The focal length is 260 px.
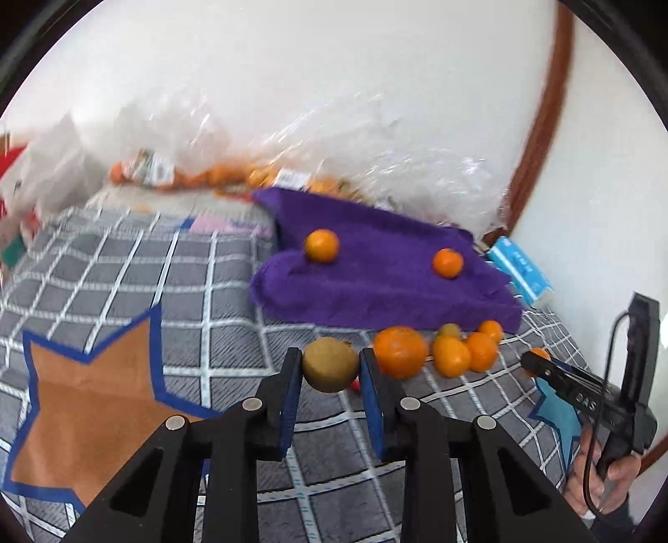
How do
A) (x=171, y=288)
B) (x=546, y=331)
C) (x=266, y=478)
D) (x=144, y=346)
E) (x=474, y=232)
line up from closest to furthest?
1. (x=266, y=478)
2. (x=144, y=346)
3. (x=171, y=288)
4. (x=546, y=331)
5. (x=474, y=232)

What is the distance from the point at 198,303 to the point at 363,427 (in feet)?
0.465

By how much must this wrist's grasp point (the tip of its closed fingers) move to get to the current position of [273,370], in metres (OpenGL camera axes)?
(-0.035, -0.016, -0.025)

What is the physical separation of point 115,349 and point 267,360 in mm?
105

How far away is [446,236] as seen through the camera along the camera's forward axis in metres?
0.416

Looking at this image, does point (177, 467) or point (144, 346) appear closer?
point (177, 467)

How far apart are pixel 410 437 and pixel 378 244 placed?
298 millimetres

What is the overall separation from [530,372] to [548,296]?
30.9cm

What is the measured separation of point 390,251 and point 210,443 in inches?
12.43

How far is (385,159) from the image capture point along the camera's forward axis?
41.3 centimetres

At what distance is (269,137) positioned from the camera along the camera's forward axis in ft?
1.227

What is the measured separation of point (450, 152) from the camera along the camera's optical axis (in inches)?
13.70

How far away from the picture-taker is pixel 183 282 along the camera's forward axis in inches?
7.23

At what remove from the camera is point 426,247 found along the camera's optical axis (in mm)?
388

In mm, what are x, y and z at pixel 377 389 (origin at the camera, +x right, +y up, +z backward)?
(17, -35, -86)

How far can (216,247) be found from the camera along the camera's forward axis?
23.0 cm

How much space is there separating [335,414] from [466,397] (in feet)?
0.395

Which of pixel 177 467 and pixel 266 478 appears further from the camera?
pixel 266 478

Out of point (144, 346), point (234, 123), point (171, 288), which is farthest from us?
point (234, 123)

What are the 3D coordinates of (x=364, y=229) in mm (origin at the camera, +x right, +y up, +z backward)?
(50, 89, -365)

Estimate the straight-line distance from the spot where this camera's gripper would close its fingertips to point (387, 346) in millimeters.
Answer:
58

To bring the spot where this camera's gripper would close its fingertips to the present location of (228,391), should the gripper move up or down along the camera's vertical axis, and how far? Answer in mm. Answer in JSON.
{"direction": "down", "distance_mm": 23}

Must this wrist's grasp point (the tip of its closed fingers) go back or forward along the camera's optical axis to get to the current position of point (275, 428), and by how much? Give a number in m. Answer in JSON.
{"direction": "back", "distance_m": 0.061}

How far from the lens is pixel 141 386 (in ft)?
0.358

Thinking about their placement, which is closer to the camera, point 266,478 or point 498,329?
point 266,478

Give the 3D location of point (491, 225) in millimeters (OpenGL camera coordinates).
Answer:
(418, 168, -553)

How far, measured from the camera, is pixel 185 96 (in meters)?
0.196
